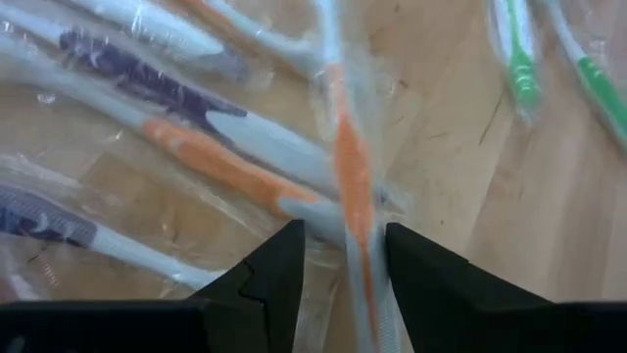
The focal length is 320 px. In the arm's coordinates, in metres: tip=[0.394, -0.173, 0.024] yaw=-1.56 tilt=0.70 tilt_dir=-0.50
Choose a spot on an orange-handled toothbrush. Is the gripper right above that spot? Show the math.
Orange-handled toothbrush: pixel (354, 181)
Where the gripper would land: (345, 234)
Error right in the picture ≈ 0.002 m
Error up in the picture ≈ 0.018 m
Picture right, in the arm's axes = (cos(yaw), sin(yaw)) = (cos(-1.56), sin(-1.56)) = (0.011, -1.000)
Picture up, in the arm's axes = (-sin(yaw), cos(yaw)) = (1.000, 0.011)
Move = error right × picture right + error up × picture up = 0.002 × (0.011, -1.000) + 0.018 × (1.000, 0.011) = (0.018, -0.002) m
Goal = tip + move = (0.394, -0.173) + (0.018, -0.002) = (0.412, -0.175) m
Distance to move = √(0.018² + (-0.002)²) = 0.018 m
Lined up (within 0.02 m)? 0.018 < 0.02, so yes
